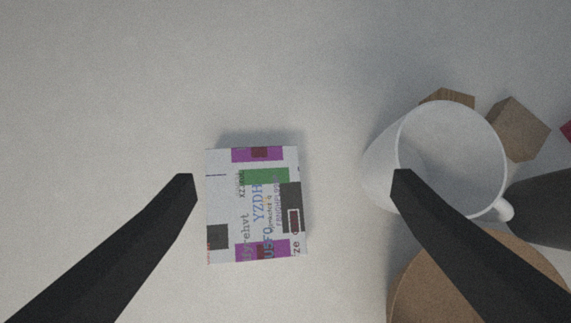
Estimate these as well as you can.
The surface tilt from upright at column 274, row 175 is 90 degrees.
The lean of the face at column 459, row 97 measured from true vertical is 90 degrees.
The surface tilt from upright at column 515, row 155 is 0 degrees.
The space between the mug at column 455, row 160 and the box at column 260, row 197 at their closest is 61 millimetres.
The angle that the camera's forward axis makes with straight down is 14 degrees.
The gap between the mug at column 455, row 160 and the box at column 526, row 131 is 74 millimetres.
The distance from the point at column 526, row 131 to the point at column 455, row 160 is 109 millimetres.
